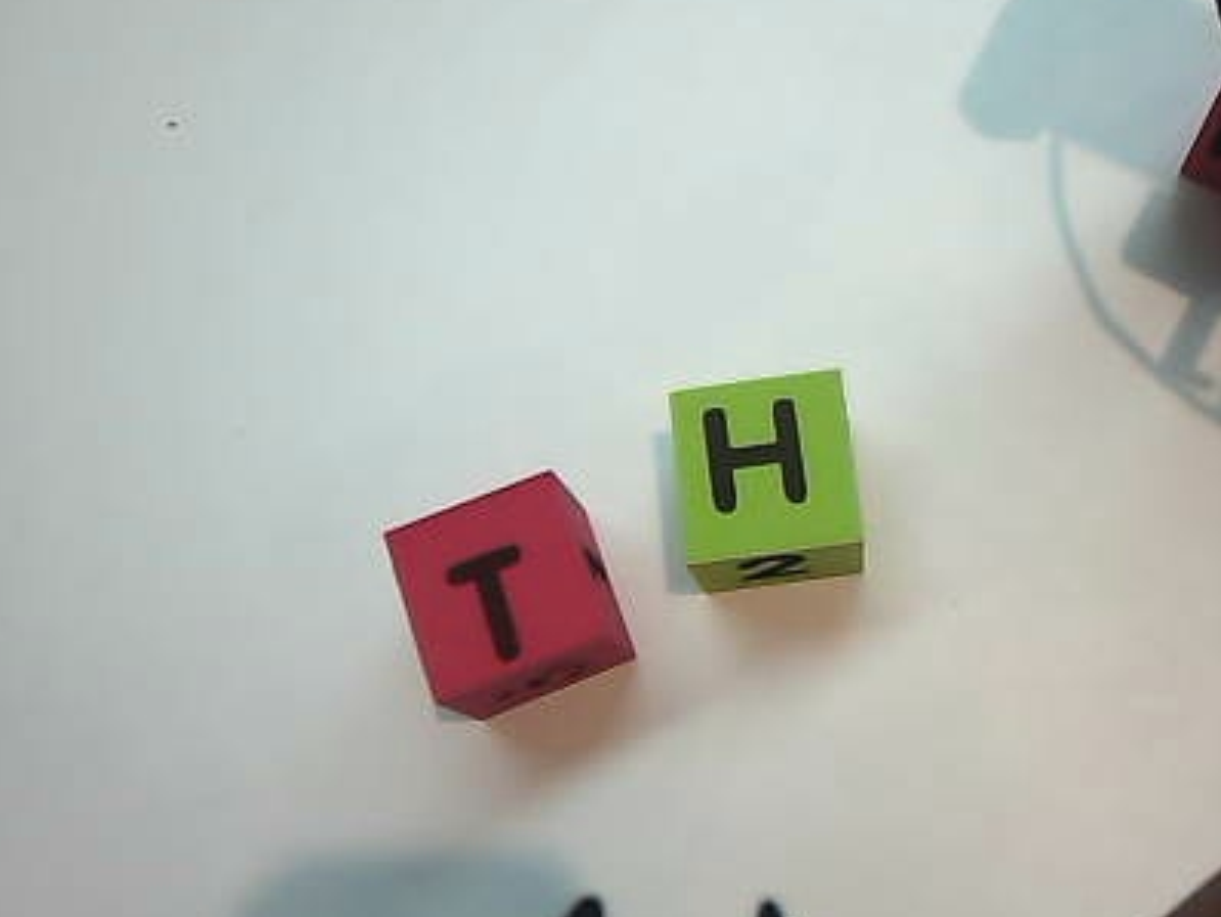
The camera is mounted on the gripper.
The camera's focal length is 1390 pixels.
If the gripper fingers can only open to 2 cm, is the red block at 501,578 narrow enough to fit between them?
No
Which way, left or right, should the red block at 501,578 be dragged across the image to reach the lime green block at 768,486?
Right
